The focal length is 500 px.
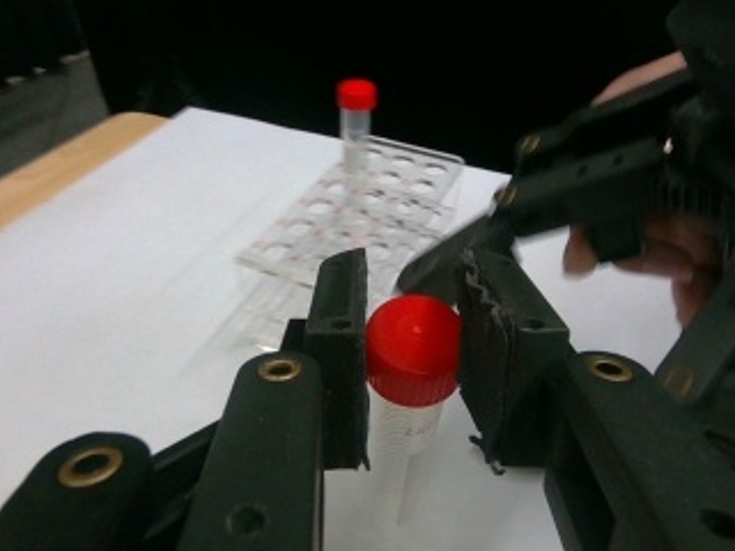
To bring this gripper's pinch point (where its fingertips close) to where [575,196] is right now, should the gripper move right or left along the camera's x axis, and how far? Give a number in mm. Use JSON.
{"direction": "right", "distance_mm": 55}

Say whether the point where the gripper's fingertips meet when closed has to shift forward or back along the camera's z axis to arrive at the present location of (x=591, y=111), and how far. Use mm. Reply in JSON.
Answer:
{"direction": "forward", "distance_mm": 50}

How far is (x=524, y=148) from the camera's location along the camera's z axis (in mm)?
171

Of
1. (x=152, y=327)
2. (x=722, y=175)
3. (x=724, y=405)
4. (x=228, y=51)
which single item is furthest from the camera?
(x=228, y=51)

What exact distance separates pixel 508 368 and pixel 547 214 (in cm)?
9.8

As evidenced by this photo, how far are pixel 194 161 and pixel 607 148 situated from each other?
1.306 feet

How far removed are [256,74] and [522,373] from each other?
1.26 m

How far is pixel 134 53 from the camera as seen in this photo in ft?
4.28

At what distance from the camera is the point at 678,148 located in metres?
0.14

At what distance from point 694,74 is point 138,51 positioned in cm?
145.3

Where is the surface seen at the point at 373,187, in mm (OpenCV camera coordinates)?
(4, -57, 321)

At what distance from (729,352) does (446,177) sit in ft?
0.78

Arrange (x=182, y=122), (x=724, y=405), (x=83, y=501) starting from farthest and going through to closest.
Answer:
(x=182, y=122), (x=724, y=405), (x=83, y=501)

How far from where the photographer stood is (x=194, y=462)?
0.218 feet

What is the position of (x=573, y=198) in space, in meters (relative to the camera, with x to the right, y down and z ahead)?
(0.064, -0.024, 0.154)

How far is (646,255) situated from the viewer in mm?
172

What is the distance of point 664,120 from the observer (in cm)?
15.5

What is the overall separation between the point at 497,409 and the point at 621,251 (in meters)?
0.11

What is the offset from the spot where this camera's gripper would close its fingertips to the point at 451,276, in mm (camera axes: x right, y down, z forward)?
(18, -7, 48)

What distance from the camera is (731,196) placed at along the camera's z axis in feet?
0.43

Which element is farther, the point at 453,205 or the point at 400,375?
the point at 453,205

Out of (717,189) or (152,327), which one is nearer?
(717,189)

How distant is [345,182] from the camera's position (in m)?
0.32

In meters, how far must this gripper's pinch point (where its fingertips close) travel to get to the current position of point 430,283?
0.05

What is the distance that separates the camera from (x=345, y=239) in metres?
0.28

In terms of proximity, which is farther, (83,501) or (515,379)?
(515,379)

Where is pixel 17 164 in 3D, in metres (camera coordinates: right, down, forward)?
(-1.124, -0.358, 1.588)
